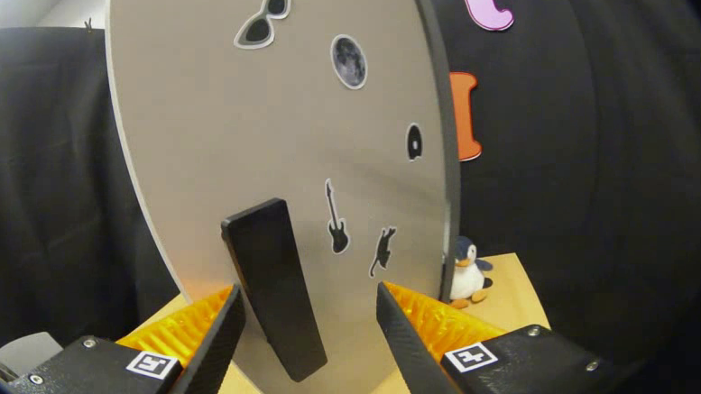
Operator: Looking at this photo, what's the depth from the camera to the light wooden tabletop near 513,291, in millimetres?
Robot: around 690 millimetres
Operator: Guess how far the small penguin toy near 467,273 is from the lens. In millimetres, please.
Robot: around 675 millimetres
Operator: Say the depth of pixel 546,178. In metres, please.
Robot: around 0.782 metres
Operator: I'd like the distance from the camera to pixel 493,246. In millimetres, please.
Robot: around 906 millimetres
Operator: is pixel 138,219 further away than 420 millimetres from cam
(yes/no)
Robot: yes
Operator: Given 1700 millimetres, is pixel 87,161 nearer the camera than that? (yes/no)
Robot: yes
